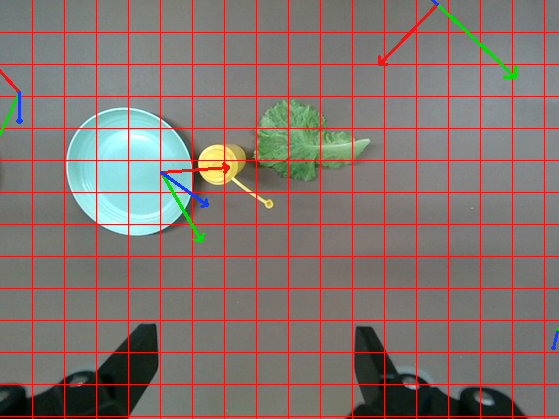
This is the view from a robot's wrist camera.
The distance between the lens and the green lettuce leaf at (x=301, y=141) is fifty-two centimetres.
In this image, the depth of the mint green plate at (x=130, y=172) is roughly fifty-four centimetres.
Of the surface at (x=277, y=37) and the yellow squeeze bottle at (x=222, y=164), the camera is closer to the yellow squeeze bottle at (x=222, y=164).
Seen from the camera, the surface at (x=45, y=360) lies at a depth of sixty-two centimetres.
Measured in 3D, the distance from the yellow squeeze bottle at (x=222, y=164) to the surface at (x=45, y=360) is fifty-five centimetres.
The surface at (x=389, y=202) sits fifty-six centimetres from the camera.
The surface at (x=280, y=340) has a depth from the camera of sixty-one centimetres.
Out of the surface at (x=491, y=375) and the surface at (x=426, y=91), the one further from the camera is the surface at (x=491, y=375).
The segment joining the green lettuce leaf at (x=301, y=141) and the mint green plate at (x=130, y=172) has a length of twenty-eight centimetres.
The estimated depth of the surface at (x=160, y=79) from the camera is fifty-two centimetres.
